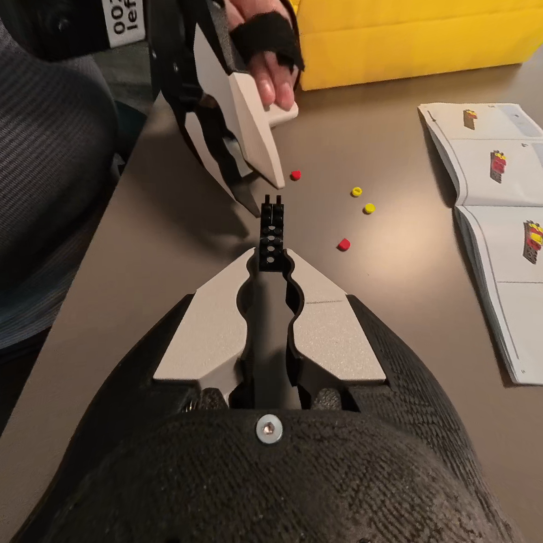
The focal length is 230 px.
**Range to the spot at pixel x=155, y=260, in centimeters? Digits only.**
18.1

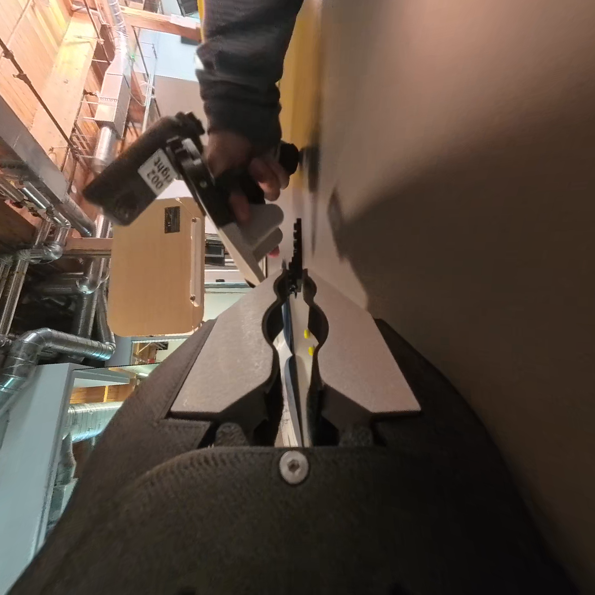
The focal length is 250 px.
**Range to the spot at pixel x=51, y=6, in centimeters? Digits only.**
370.6

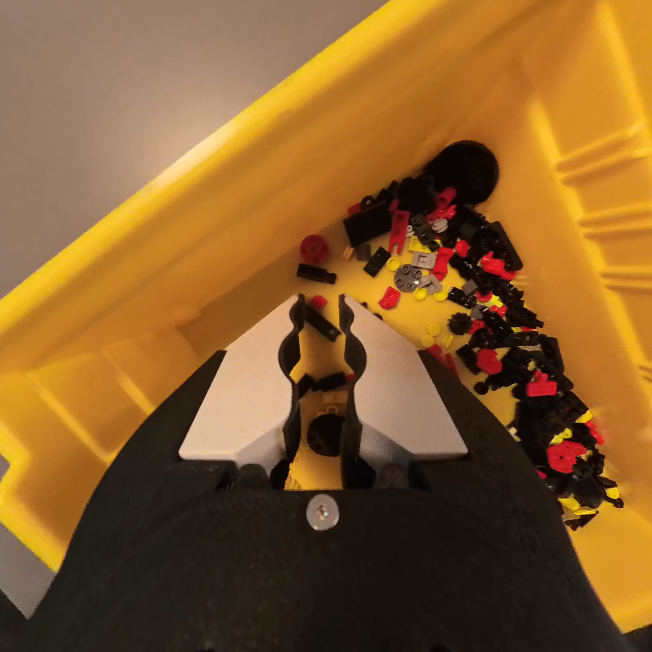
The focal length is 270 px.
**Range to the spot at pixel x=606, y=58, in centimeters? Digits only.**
7.5

